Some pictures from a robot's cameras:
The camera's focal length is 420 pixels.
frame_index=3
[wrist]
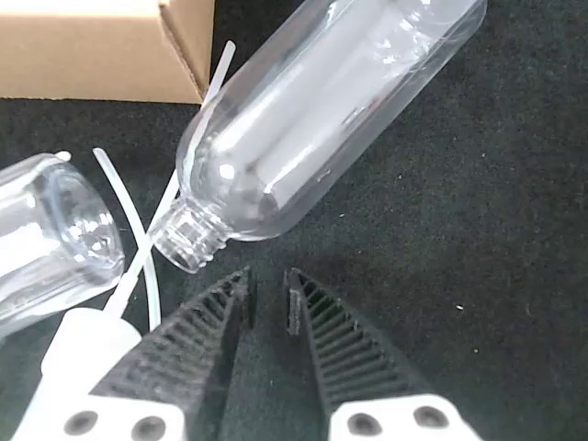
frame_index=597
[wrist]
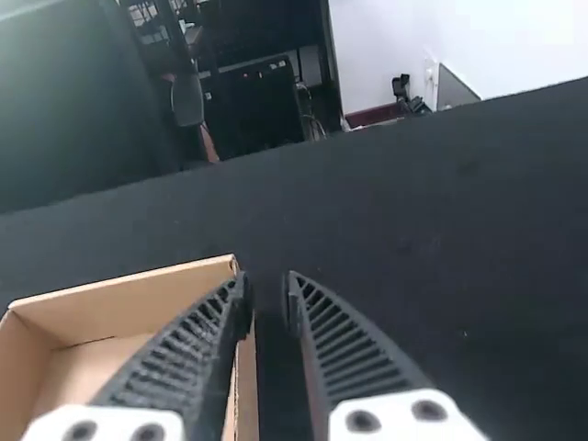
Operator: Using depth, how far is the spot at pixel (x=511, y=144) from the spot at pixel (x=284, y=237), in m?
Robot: 0.205 m
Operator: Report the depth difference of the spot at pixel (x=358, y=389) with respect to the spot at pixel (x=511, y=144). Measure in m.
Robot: -0.262 m
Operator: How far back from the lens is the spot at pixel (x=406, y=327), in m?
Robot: 0.250 m
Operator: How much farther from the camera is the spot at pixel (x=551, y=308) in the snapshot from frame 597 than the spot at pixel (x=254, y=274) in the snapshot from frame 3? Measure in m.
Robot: 0.101 m
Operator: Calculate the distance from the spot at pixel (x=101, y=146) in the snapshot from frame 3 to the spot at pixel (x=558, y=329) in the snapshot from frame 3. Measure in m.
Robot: 0.163 m
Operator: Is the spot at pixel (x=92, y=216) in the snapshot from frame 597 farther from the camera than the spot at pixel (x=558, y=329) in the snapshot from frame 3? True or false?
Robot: true
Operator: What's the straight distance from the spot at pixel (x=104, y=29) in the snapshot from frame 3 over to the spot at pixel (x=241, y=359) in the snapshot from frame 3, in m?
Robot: 0.102 m
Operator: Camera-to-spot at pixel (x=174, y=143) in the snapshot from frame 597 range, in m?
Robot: 0.748 m
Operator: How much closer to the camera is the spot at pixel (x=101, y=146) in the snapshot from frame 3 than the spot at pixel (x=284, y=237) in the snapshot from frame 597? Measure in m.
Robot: 0.185 m
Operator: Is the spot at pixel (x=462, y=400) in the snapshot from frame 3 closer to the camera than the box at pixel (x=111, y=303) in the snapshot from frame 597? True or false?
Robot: true
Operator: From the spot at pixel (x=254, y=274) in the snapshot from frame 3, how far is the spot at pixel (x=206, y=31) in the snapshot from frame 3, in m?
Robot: 0.081 m
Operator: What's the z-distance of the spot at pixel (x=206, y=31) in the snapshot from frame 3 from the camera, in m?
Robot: 0.135 m
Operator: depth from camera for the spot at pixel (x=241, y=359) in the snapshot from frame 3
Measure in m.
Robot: 0.136 m
